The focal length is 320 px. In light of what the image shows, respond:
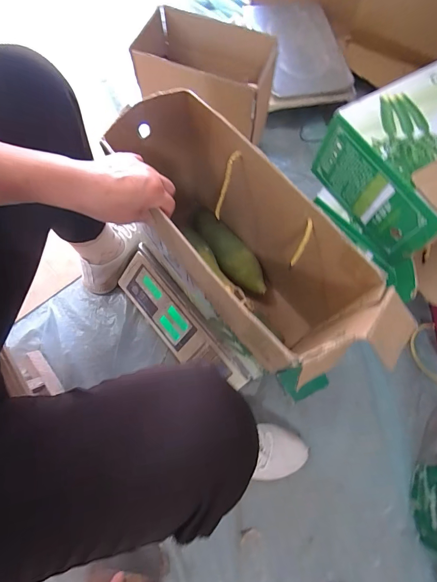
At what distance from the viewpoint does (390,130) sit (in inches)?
20.56

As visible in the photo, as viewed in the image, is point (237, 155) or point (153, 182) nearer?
point (153, 182)

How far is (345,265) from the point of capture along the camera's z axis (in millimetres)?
391

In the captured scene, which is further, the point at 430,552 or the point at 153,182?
the point at 430,552

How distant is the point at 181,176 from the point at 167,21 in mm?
372

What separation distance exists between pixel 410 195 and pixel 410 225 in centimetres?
4.6

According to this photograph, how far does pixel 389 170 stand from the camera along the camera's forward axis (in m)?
0.503

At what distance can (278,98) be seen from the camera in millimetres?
827

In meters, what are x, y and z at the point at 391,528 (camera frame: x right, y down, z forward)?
(0.313, 0.431, 0.586)

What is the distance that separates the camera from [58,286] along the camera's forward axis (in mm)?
723

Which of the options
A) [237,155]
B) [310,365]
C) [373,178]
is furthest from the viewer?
[373,178]

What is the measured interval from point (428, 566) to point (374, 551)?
91mm

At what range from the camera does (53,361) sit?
65.9 cm

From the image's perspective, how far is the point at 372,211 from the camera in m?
0.565

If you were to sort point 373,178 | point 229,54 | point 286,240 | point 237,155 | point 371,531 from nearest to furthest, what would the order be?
1. point 237,155
2. point 286,240
3. point 373,178
4. point 371,531
5. point 229,54

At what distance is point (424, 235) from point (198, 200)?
386 millimetres

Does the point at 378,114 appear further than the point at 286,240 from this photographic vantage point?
Yes

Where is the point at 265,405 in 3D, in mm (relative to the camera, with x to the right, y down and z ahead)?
(93, 227, 642)

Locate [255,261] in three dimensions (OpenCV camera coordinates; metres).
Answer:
(0.068, -0.053, 0.583)

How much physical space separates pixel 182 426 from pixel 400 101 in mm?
616

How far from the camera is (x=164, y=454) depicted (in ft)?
0.776

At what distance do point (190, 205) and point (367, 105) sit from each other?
35.3cm

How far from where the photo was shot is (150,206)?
360 millimetres
